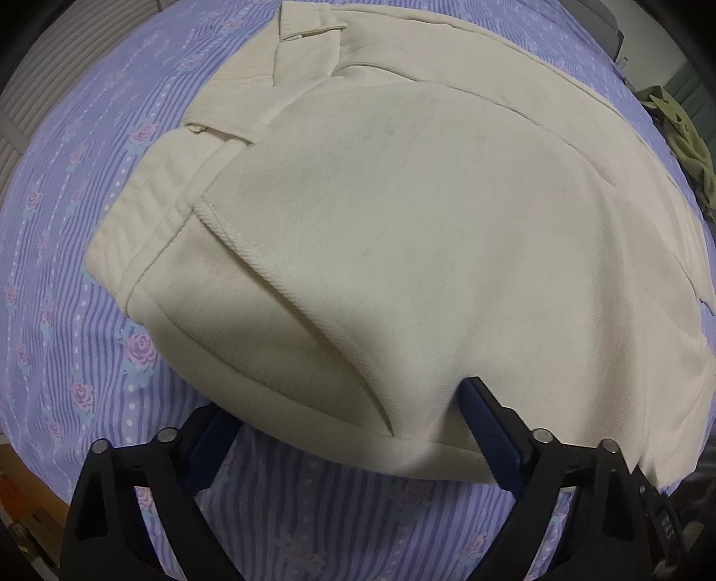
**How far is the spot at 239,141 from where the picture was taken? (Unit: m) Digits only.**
0.091

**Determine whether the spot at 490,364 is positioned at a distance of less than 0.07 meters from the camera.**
Nope.

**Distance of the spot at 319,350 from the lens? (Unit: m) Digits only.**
0.091

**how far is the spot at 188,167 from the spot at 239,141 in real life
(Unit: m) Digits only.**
0.023

